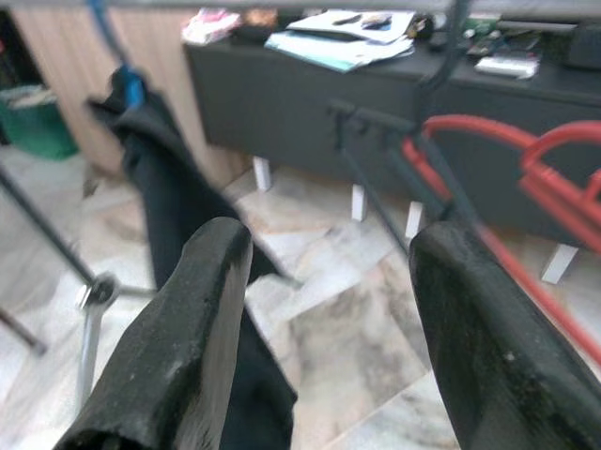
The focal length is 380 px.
Which is the more distant of the point at (202, 237) and the point at (127, 345)? -> the point at (202, 237)
How far off is the point at (369, 52) from whoever took this picture? Round it. -> 87 centimetres
Which is closer to the camera if you compare the point at (360, 277) and the point at (549, 141)? -> the point at (549, 141)
What's the camera's distance to the point at (317, 225)? Round it. -> 122 centimetres
what is distance between the point at (549, 141) and the point at (127, 345)
Round it. -> 21 centimetres
What's the depth of the point at (274, 332) in this frame? Round it. -> 94 centimetres
How far is the point at (202, 237) away from the point at (317, 225)? Round it. -> 113 centimetres
